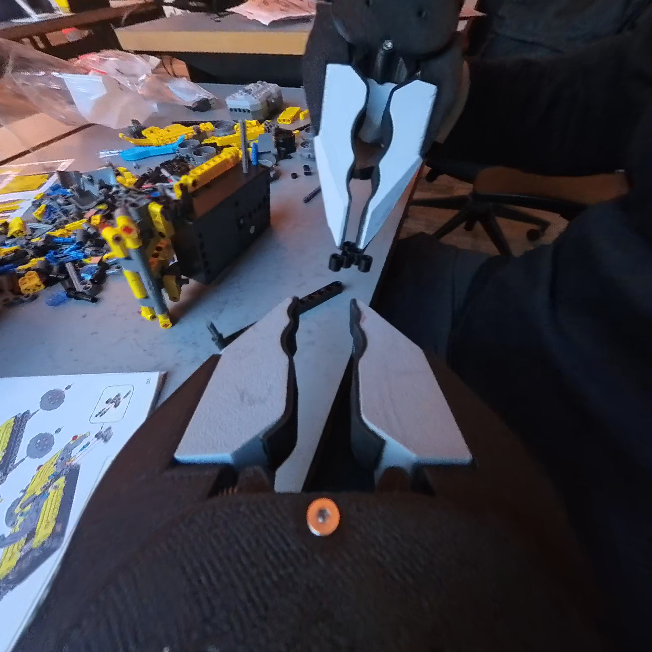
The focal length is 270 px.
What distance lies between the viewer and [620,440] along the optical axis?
13.6 cm

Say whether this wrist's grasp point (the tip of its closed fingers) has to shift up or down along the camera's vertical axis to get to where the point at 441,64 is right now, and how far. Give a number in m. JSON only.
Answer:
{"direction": "up", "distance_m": 0.135}

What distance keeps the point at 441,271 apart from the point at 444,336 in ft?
0.34

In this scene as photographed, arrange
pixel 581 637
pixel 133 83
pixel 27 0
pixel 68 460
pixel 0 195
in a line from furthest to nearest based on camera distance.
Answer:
pixel 27 0 > pixel 133 83 > pixel 0 195 > pixel 68 460 > pixel 581 637

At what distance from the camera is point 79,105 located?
380 millimetres

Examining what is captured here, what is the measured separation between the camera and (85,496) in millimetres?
141

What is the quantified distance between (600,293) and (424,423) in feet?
0.54

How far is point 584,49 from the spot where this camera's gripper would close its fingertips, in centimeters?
30.9

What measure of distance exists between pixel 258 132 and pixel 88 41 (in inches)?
79.12

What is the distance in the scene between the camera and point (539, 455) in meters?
0.17

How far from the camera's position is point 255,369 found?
0.09m

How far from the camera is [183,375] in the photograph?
0.18 metres

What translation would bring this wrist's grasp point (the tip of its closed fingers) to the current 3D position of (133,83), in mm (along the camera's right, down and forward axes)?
(-339, -414, 330)

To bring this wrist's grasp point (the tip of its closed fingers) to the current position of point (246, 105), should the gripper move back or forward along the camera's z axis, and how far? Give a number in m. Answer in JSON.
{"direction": "forward", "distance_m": 0.275}

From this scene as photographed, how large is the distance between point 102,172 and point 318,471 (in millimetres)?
431

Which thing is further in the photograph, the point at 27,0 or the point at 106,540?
the point at 27,0

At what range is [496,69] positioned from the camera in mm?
226

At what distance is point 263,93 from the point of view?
1.450 feet

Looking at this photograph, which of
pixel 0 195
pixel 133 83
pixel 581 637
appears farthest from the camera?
pixel 133 83

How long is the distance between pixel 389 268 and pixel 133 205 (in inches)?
11.14

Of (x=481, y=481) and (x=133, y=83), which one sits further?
(x=133, y=83)

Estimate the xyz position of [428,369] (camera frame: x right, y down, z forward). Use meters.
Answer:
(0.033, 0.014, 0.088)

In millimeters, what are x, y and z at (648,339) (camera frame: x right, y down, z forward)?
(157, 6, 133)

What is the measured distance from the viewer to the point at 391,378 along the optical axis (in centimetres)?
8.5

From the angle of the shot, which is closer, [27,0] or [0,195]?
[0,195]

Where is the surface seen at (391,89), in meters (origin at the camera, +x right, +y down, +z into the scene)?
(0.041, -0.150, 0.174)

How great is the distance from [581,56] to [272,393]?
357mm
